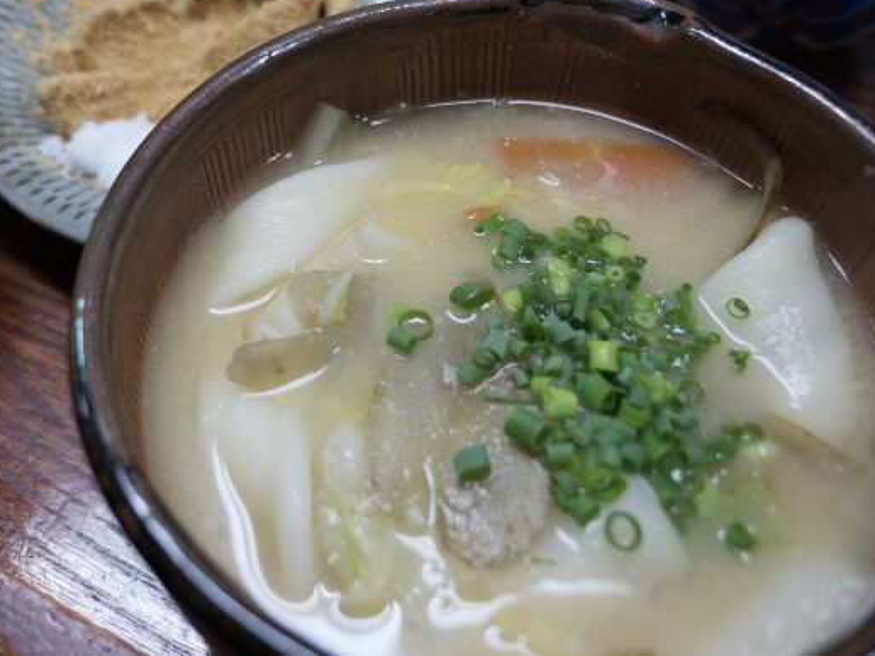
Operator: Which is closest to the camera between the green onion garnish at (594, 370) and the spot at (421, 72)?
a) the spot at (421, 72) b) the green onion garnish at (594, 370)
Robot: b) the green onion garnish at (594, 370)
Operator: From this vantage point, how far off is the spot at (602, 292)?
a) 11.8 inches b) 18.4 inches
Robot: a) 11.8 inches
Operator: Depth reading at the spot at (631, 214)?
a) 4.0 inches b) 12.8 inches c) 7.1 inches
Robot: b) 12.8 inches
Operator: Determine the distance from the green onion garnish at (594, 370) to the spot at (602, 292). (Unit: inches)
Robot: 0.8 inches.
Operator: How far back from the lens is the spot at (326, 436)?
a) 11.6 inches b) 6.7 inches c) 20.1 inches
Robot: a) 11.6 inches
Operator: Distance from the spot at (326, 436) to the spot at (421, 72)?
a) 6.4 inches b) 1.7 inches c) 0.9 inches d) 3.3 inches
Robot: d) 3.3 inches
